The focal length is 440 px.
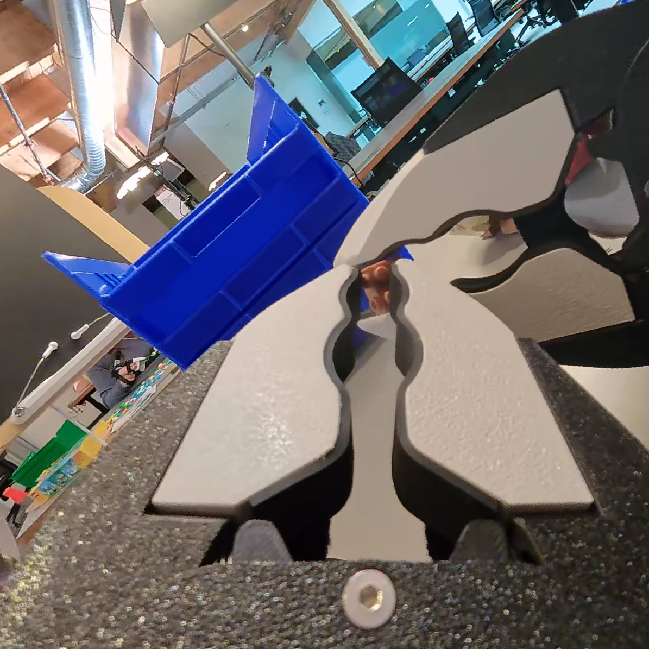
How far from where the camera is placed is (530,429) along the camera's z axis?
72 millimetres

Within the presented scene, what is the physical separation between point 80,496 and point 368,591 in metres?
0.04

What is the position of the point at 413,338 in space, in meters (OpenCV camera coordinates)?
(0.021, 0.003, 0.095)

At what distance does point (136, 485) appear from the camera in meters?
0.07

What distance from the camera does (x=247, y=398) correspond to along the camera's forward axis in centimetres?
8.4

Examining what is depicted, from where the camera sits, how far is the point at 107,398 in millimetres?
2364

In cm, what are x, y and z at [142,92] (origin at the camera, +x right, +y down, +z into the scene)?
(-193.6, -256.6, 492.6)

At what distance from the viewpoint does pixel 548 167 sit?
111 millimetres

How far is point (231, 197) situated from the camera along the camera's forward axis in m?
0.34

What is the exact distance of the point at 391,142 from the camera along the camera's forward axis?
2111 millimetres

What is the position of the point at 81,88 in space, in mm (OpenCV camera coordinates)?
(-2147, -2163, 4147)

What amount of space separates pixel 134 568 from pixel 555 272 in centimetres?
11.8

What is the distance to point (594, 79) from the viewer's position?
0.10 m

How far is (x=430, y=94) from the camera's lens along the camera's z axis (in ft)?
7.75

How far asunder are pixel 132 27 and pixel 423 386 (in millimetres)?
5003
